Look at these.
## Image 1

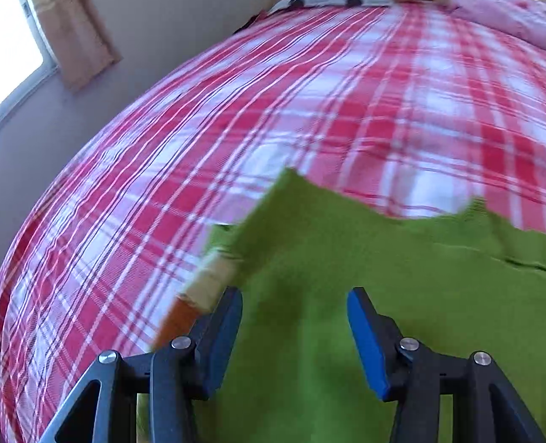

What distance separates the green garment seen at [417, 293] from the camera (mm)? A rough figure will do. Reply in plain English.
Somewhere near 126 mm.

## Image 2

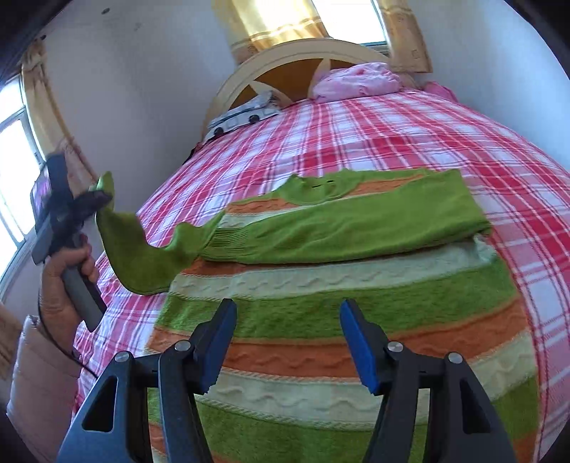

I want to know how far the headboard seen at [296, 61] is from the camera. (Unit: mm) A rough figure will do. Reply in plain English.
I'd estimate 1210 mm.

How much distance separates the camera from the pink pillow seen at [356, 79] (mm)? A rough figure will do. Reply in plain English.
It's roughly 984 mm from the lens.

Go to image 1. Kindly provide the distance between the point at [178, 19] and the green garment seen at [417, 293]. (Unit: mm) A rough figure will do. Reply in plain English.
About 1833 mm.

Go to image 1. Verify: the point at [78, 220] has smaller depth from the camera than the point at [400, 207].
Nope

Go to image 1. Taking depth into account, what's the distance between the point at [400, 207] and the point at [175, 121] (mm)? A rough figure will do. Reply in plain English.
Straight line: 371 mm.

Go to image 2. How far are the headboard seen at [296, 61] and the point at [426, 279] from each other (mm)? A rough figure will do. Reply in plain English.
roughly 1754 mm

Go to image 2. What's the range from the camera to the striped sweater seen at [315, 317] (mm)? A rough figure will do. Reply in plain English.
The camera is 182 mm from the striped sweater seen at [315, 317].

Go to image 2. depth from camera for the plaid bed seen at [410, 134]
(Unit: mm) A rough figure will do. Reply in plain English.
The plaid bed seen at [410, 134] sits about 417 mm away.

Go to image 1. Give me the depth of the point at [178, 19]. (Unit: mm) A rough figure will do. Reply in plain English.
The depth is 1198 mm.

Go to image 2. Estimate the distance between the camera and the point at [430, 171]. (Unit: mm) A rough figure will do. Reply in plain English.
Depth: 281 mm.

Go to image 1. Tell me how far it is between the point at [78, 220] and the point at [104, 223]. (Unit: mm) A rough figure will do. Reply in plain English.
Estimated: 82 mm.

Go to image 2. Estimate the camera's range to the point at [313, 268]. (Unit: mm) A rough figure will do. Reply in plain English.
Approximately 226 mm.

